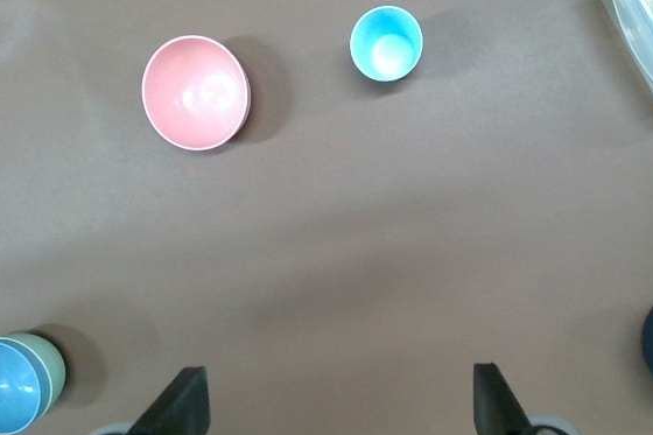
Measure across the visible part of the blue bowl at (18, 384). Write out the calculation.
Real size ≈ 10.5 cm
Opposite edges: (20, 353), (20, 430)
Apparent size = 430 - 353 = 77 px
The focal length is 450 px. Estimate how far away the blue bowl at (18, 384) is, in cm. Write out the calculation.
Depth = focal length × real size / apparent size = 450 × 10.5 / 77 = 61.4 cm
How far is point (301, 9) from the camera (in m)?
0.553
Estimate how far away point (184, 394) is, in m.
0.131
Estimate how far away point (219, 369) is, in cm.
65.2
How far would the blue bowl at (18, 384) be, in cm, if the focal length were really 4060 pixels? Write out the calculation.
Depth = focal length × real size / apparent size = 4060 × 10.5 / 77 = 553.6 cm
